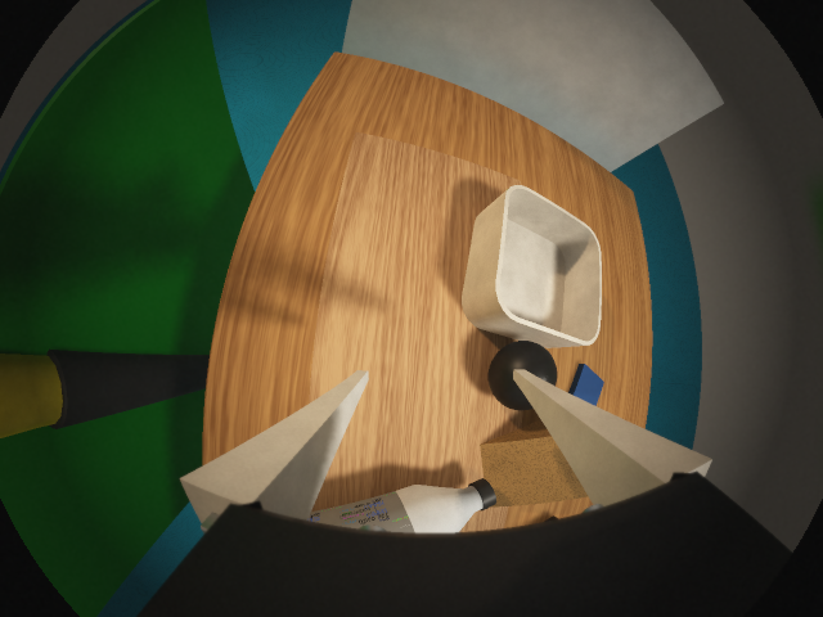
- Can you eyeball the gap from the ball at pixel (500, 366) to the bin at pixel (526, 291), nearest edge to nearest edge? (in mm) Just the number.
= 6
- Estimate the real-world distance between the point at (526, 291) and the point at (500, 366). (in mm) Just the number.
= 111
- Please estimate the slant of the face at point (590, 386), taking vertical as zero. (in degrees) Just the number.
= 90
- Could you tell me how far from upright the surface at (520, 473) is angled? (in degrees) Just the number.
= 50
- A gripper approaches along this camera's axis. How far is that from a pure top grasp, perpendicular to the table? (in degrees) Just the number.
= 19
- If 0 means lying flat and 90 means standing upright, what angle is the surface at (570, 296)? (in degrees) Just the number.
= 88
